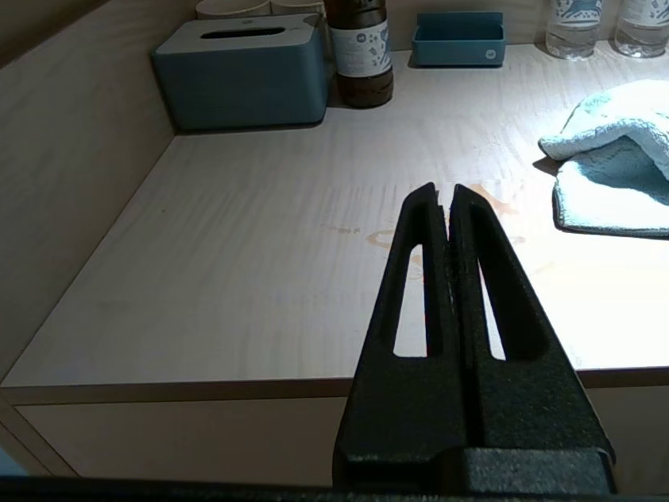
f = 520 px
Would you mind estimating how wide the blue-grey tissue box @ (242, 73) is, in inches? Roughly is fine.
7 inches
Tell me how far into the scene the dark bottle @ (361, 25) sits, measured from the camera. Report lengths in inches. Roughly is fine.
21 inches
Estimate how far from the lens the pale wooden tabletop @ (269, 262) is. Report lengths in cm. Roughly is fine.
40 centimetres
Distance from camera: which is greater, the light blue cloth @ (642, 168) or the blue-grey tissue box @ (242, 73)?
the blue-grey tissue box
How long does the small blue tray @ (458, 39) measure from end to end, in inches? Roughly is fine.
5 inches
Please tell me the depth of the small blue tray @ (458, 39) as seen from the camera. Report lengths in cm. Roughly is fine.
68 centimetres
